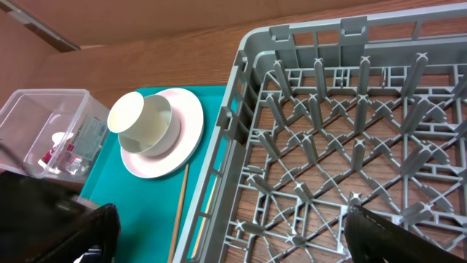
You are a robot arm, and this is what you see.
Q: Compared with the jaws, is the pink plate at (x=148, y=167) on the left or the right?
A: left
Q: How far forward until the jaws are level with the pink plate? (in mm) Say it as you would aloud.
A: two hundred ninety-three millimetres
